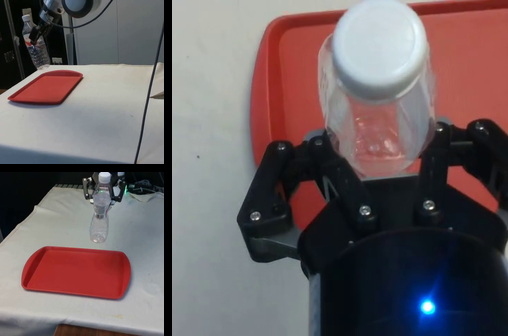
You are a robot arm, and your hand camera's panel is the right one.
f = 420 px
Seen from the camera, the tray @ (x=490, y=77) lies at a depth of 50 cm.
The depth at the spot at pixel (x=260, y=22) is 50 cm.
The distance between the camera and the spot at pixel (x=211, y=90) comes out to 50 cm.
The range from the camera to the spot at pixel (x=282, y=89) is 49 cm.
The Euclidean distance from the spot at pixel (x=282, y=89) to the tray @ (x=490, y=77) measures 24 cm.
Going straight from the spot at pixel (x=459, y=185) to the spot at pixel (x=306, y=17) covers 26 cm.
